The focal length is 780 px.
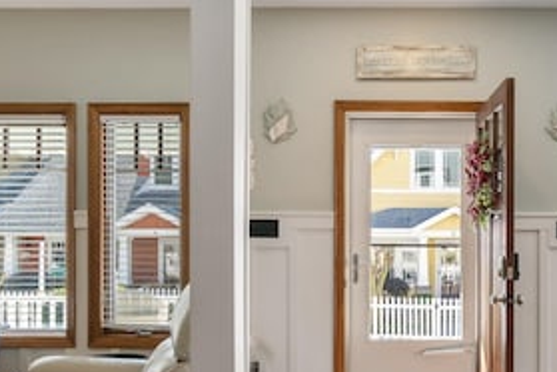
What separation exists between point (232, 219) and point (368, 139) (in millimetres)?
2097

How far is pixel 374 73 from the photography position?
4.80m

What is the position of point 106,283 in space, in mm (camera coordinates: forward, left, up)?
(4946, 1026, -594)

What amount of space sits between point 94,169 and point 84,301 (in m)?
0.80

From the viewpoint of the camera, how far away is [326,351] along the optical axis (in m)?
4.74

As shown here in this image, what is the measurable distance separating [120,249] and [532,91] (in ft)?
8.86

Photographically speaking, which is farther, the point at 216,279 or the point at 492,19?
the point at 492,19

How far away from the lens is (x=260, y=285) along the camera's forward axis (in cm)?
481

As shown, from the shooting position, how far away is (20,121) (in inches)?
200

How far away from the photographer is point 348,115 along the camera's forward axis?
4839mm

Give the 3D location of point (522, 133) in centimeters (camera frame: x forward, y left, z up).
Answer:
(464, -149, 33)

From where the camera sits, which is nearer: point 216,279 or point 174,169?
point 216,279

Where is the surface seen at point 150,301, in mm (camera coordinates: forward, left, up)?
(4922, 765, -705)

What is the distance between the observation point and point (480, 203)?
13.6 feet

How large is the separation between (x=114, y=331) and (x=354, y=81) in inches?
82.8

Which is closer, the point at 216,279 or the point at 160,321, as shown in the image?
the point at 216,279

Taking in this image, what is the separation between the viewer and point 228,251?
2.96 m

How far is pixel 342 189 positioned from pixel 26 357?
2.15 m

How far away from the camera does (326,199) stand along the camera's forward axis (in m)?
4.81

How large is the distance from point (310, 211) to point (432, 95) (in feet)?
3.38

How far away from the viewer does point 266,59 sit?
4.91 metres
